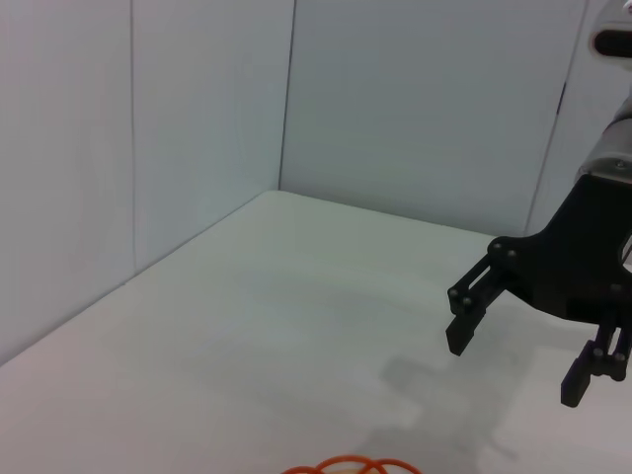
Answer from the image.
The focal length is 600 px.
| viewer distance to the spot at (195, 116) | 27 inches |
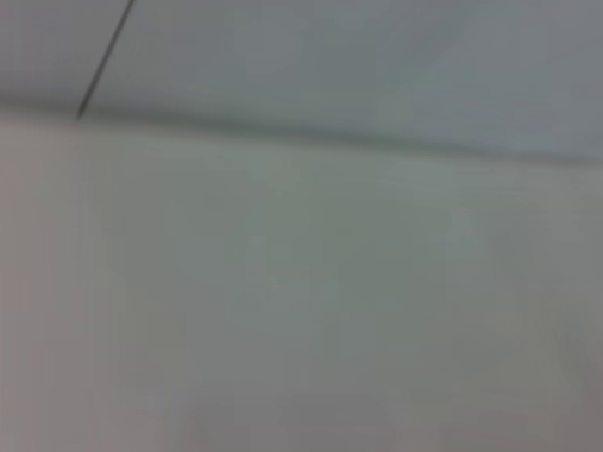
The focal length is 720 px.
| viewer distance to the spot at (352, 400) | 15 inches |
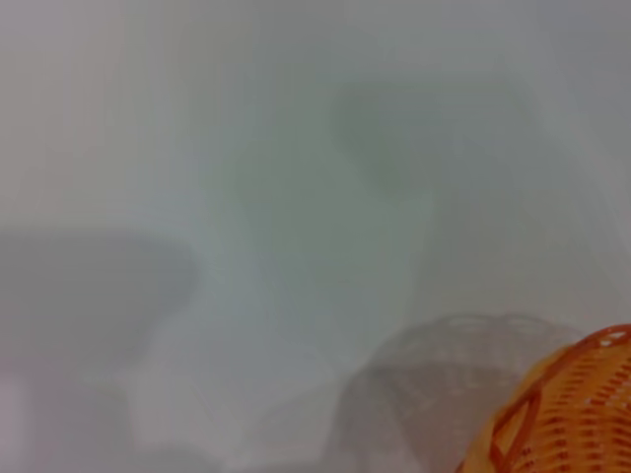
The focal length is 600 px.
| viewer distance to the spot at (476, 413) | 10 inches |
